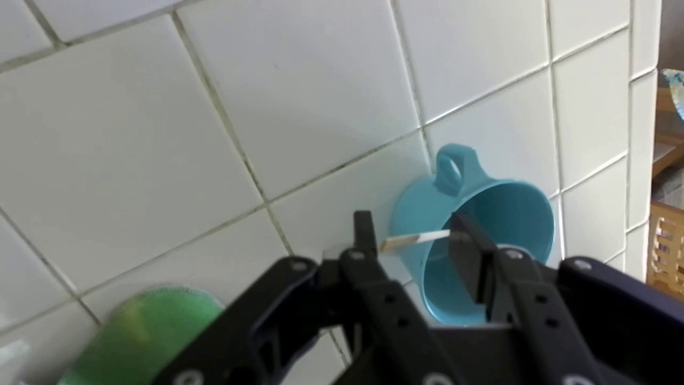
the point at (310, 287) vs the point at (63, 36) closest - The point at (310, 287).
the point at (178, 45) distance to camera - 18.8 centimeters.
estimated depth of the point at (498, 161) - 29.2 centimeters.
lens-to-point at (184, 67) distance - 19.3 centimeters.
distance between the point at (607, 168) and the point at (152, 104) - 36.0 centimeters.
the point at (152, 104) z distance from camera - 19.3 centimeters.
the point at (607, 168) depth value - 34.4 centimeters.
